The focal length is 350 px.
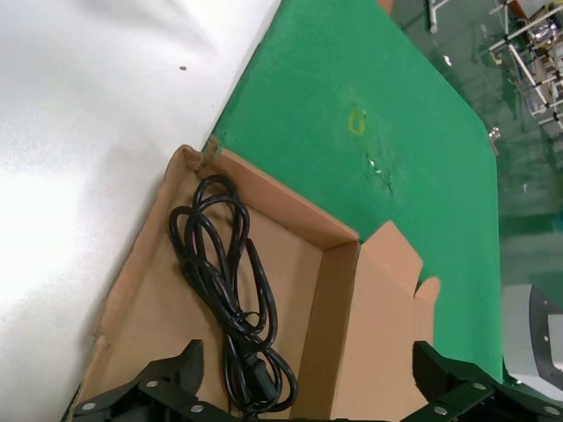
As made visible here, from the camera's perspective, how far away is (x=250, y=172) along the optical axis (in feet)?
1.00

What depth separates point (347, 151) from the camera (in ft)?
1.58

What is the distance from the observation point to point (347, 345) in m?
0.32

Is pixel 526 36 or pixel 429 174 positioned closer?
pixel 429 174

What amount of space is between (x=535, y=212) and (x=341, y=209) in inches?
142.14

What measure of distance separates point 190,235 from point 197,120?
132mm

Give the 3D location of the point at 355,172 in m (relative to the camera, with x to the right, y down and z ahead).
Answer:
(0.100, -0.056, 0.478)

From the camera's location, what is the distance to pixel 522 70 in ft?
13.20

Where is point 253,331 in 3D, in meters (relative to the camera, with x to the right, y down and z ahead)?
(-0.025, 0.098, 0.287)

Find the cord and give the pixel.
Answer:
[224, 281]

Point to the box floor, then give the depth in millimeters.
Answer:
[150,308], 276 millimeters

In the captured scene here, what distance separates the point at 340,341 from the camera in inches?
12.76

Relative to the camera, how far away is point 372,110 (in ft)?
1.78

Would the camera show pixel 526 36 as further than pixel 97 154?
Yes

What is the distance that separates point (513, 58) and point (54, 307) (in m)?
5.16

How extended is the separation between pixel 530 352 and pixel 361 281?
1.97m

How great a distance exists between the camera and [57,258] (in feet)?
0.83

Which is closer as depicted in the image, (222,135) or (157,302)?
(157,302)

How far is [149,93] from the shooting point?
331 millimetres
